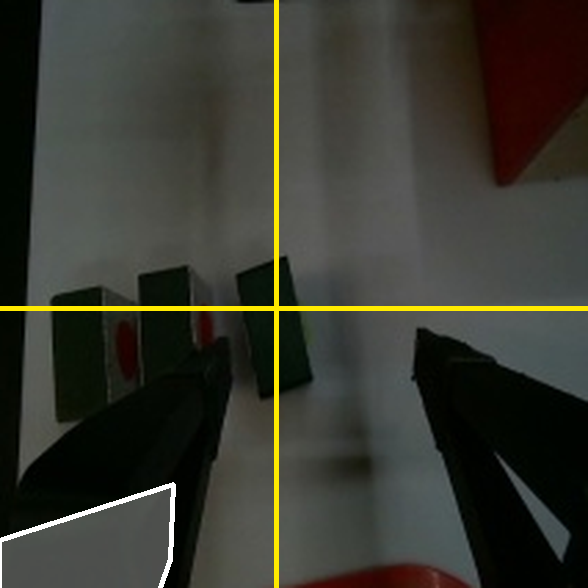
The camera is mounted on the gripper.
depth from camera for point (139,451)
0.082 m
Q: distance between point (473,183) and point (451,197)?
0.012 m
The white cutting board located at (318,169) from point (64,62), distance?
0.136 m
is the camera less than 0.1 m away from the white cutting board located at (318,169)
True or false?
false
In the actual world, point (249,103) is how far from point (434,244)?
0.103 m
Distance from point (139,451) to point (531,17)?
0.179 m
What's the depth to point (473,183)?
0.206 m
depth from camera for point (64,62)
0.217 m
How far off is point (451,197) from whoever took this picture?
0.205 m
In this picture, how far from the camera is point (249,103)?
0.213 m
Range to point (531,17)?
0.166 m
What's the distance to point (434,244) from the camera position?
0.202 m
